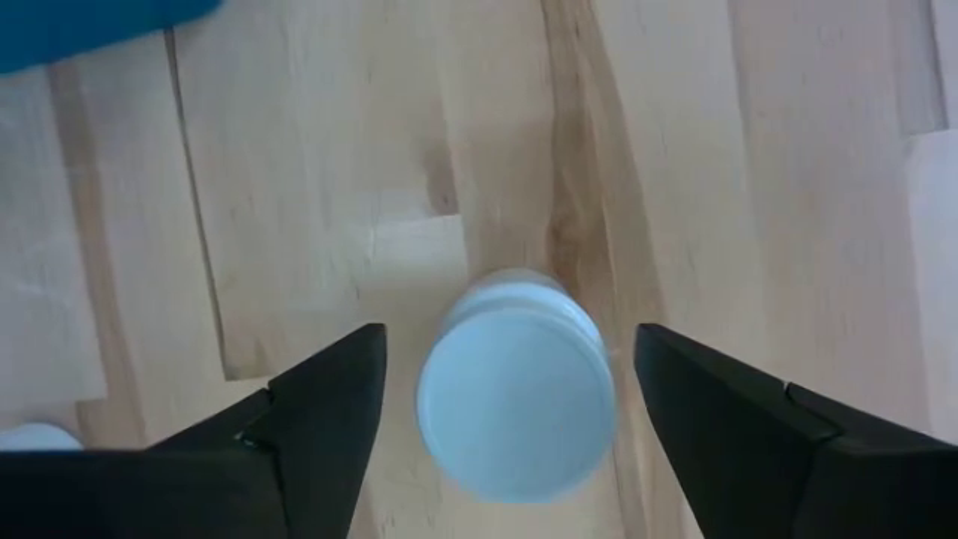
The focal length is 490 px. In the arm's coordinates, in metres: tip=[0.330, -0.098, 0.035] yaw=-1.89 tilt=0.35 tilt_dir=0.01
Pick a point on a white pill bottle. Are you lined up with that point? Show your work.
White pill bottle: pixel (515, 384)
Going straight down, the gripper lands at: (523, 348)
Offset right in the image ≈ -0.001 m
Offset up in the image ≈ -0.001 m
Image right, in the arm's axes = (cos(yaw), sin(yaw)) = (cos(-1.89), sin(-1.89)) = (-0.314, -0.949)
Image up, in the arm's axes = (-sin(yaw), cos(yaw)) = (0.949, -0.314)
Move = offset right × image right + offset up × image up = -0.001 × (-0.314, -0.949) + (-0.001) × (0.949, -0.314) = (-0.001, 0.001) m
New position = tip + move = (0.330, -0.098) + (-0.001, 0.001) = (0.329, -0.097) m
Length of the move = √((-0.001)² + 0.001²) = 0.001 m
Lined up (within 0.02 m)? 0.001 < 0.02, so yes
